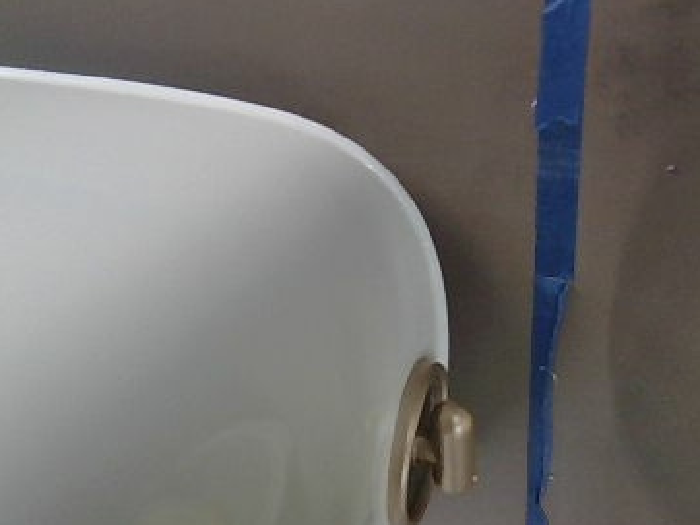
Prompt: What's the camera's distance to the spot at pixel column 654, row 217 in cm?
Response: Its depth is about 21.1 centimetres.

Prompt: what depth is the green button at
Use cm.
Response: There isn't a green button in this view.

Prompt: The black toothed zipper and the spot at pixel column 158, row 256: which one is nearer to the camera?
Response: I can't spot any black toothed zipper.

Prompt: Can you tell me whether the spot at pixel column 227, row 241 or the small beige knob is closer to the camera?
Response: That's the spot at pixel column 227, row 241.

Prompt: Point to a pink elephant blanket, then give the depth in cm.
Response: I can't find the pink elephant blanket in this picture.

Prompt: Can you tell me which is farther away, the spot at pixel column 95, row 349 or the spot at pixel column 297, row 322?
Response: the spot at pixel column 297, row 322

